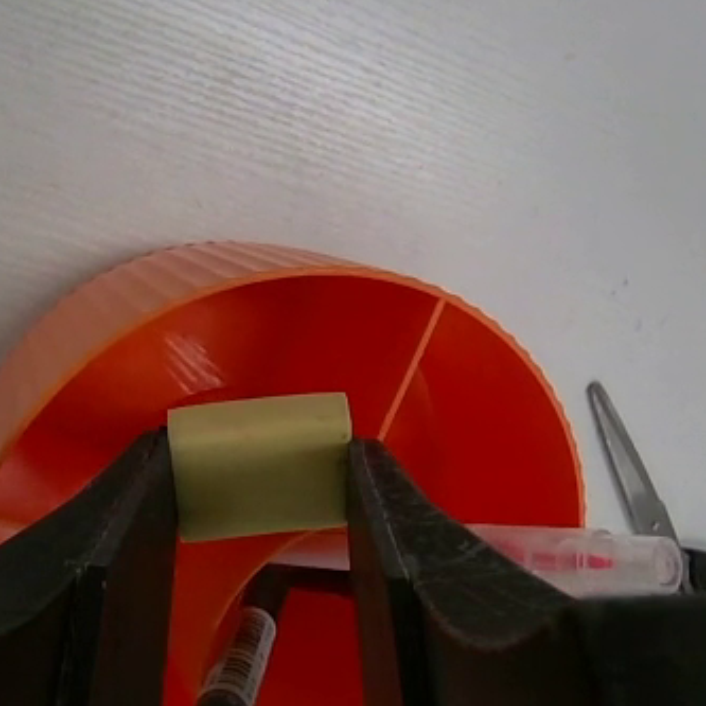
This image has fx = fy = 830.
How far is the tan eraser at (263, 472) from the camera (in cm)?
14.9
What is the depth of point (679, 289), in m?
0.32
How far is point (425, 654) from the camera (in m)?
0.07
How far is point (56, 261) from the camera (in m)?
0.24
